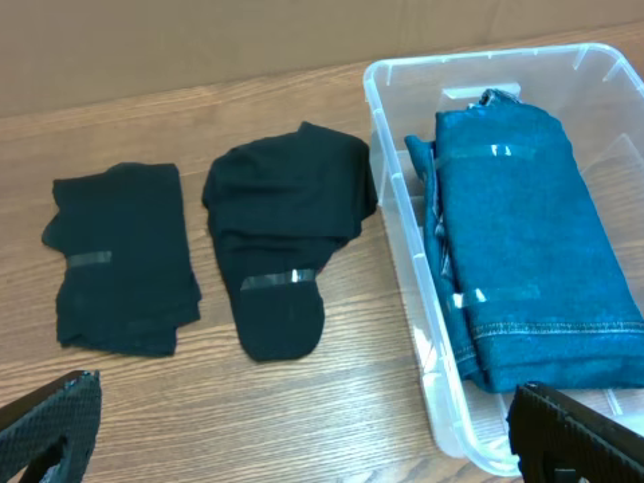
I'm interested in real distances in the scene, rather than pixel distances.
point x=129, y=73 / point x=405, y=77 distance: 382 mm
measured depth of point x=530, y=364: 370 mm
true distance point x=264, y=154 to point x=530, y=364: 344 mm
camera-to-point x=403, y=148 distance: 552 mm
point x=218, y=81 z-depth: 637 mm
